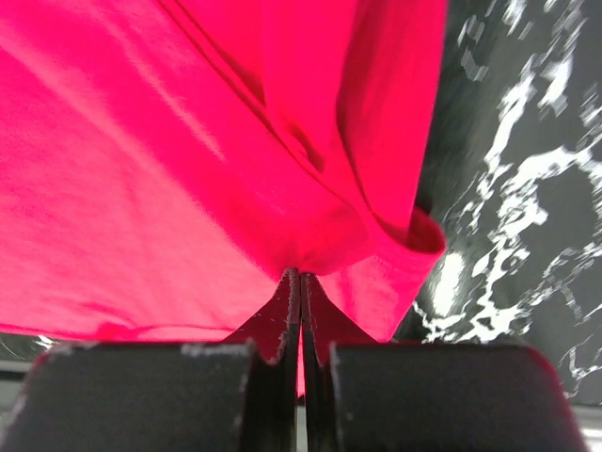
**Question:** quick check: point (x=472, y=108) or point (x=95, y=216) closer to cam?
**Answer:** Point (x=472, y=108)

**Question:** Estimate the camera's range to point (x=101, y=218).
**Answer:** About 22 centimeters

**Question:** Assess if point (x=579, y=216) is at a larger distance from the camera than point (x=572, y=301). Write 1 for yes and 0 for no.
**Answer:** 0

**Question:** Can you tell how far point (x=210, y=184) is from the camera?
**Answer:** About 19 centimeters

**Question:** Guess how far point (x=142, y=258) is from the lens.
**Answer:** About 24 centimeters

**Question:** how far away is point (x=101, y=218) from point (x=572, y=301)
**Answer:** About 30 centimeters

